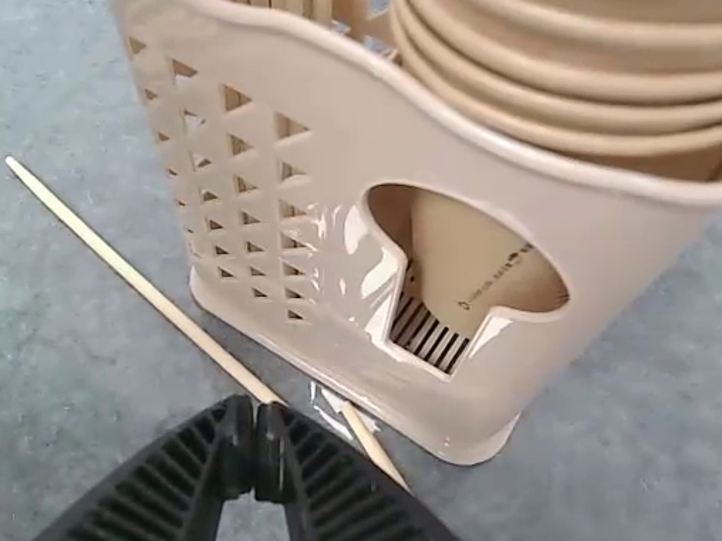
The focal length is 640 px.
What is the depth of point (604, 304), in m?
0.129
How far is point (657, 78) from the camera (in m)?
0.096
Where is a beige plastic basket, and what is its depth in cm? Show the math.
Position in the image: (297, 138)
Endpoints: (125, 42), (604, 326)
Apparent span = √((604 - 125)² + (326 - 42)²) = 557 px
True span ≈ 12.9 cm
Depth = focal length · true span / apparent span = 640 · 12.9 / 557 = 14.8 cm
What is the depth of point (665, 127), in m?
0.100
